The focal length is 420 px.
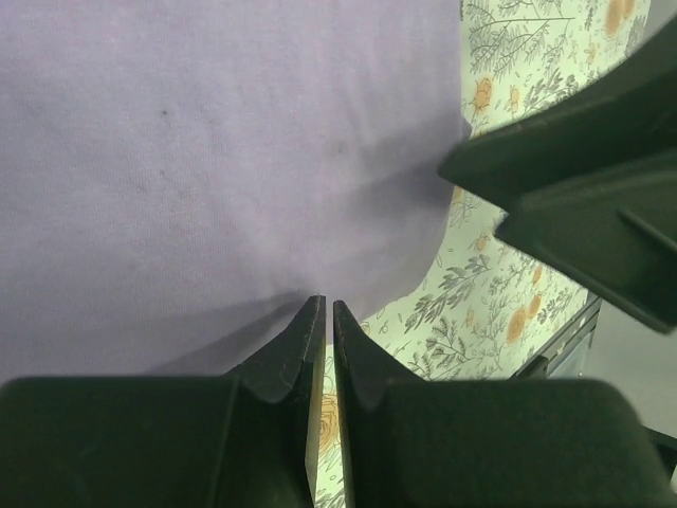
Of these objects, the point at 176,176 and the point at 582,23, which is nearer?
the point at 176,176

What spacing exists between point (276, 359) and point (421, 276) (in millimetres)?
148

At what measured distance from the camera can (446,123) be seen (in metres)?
0.187

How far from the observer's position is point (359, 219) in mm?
168

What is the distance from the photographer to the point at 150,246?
115 millimetres

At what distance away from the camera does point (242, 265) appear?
5.34 inches

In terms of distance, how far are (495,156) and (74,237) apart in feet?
0.417

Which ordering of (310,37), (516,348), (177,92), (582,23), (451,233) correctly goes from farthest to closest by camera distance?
(516,348)
(582,23)
(451,233)
(310,37)
(177,92)

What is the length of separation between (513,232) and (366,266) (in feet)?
0.255

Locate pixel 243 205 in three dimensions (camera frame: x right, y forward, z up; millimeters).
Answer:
(-27, 130, 16)

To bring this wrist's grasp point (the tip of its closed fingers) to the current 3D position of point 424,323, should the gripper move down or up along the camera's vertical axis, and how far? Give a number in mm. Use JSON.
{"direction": "down", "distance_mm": 27}

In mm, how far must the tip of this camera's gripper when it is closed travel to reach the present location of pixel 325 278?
18

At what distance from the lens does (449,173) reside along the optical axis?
0.448 ft

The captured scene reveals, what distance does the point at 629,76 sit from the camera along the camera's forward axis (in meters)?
0.144

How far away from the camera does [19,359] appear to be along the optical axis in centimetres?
10.3

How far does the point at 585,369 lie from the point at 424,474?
756 mm

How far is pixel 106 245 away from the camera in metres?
0.108

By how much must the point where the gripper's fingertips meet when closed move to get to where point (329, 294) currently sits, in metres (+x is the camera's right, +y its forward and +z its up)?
(0.001, 0.019, 0.003)

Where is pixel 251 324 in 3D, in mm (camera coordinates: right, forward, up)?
(-28, 146, -23)

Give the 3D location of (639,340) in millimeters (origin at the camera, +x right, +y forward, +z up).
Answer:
(442, 585, -118)

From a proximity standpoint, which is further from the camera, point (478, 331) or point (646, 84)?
point (478, 331)

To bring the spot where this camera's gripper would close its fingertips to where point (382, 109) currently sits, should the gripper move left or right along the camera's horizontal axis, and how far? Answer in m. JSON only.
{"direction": "right", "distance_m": 0.022}

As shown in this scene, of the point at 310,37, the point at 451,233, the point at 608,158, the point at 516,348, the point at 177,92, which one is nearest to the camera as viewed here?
the point at 177,92

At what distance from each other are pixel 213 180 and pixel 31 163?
0.044 meters

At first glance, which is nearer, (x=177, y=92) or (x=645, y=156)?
(x=177, y=92)

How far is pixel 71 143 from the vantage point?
0.098 metres
